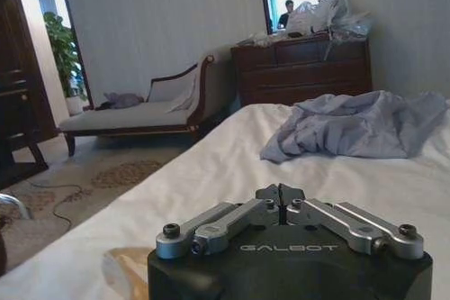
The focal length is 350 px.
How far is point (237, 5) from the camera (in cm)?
350.0
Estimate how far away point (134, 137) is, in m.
4.00
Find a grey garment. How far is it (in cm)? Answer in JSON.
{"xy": [376, 124], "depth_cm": 94.9}
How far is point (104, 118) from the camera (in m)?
3.43
